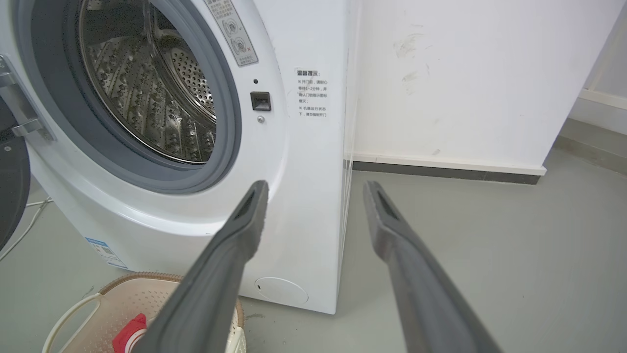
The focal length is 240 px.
Please compare the dark skirting located at (x=441, y=171) and the basket located at (x=112, y=299) and say which is nearer to the camera.
a. the dark skirting
b. the basket
Answer: b.
For the spot at pixel (x=386, y=290) and the spot at pixel (x=77, y=160), which is farther from the camera?
a. the spot at pixel (x=386, y=290)
b. the spot at pixel (x=77, y=160)
Answer: a.
How far into the scene is the spot at pixel (x=105, y=16), counting from the camera?
a. 0.75m
b. 0.46m
Answer: b.
Please tell me the depth of the spot at pixel (x=281, y=269) as seen from the camera.
a. 0.64m
b. 0.31m
c. 0.92m
d. 0.44m
Answer: d.
What depth does the camera see the spot at pixel (x=113, y=274) at?
a. 0.63m
b. 0.36m
c. 1.10m
Answer: a.
Tell me how far into the scene the spot at pixel (x=161, y=171) sits, measured from the camera.
a. 0.75m
b. 1.30m
c. 0.25m
d. 0.44m
Answer: d.
Estimate the distance between the camera and the spot at pixel (x=130, y=231).
a. 0.29m
b. 0.48m
c. 0.10m
d. 0.17m
Answer: b.
